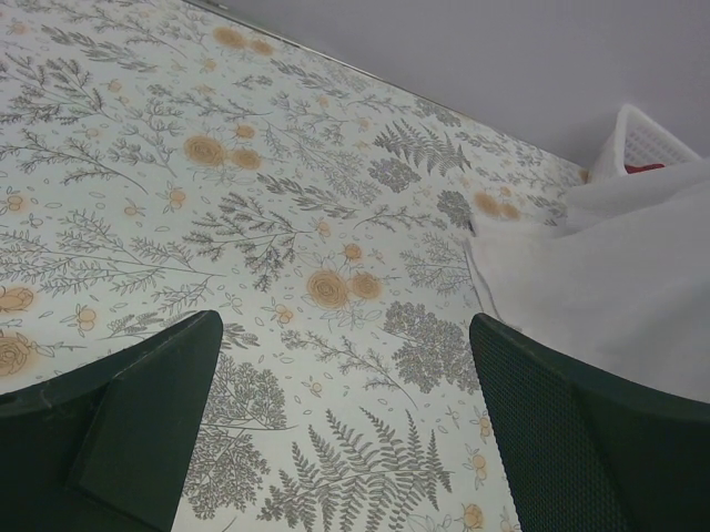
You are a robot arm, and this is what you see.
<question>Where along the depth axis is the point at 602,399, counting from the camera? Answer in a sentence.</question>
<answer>The distance from the camera to the point at 602,399 comes out to 7.6 centimeters.</answer>
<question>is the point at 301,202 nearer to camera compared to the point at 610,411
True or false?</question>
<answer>false</answer>
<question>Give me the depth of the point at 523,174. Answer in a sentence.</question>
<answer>The depth at the point at 523,174 is 65.6 centimeters.</answer>
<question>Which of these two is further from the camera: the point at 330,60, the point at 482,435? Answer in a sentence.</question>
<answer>In this photo, of the point at 330,60 and the point at 482,435, the more distant one is the point at 330,60.</answer>
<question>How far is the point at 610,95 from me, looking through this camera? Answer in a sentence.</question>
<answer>The z-distance from the camera to the point at 610,95 is 69.1 centimeters.</answer>
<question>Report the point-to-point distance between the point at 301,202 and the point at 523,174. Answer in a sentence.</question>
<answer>The vector from the point at 301,202 to the point at 523,174 has a length of 38.8 centimeters.</answer>
